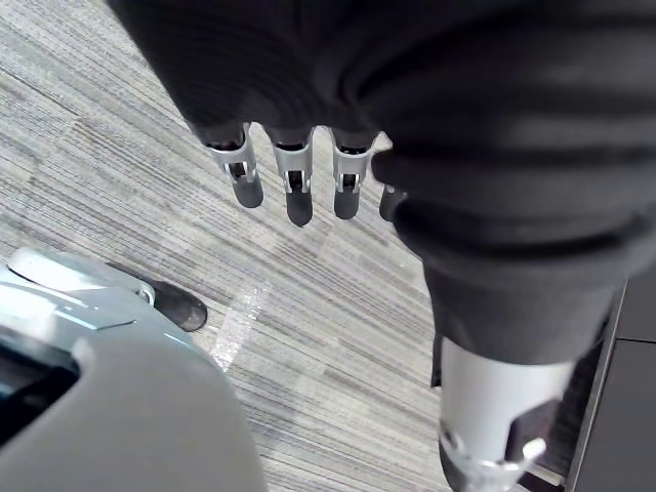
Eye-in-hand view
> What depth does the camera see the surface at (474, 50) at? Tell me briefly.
Estimated at 3.8 centimetres.
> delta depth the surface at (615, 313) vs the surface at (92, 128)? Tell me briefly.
Looks like 15.5 centimetres.
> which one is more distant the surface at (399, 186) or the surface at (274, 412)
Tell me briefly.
The surface at (274, 412).
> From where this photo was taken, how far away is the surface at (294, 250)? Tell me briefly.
Roughly 64.7 centimetres from the viewpoint.
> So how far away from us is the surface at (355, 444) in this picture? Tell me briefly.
The camera is 69.9 centimetres from the surface at (355, 444).
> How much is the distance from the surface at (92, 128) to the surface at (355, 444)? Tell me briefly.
Approximately 79.8 centimetres.
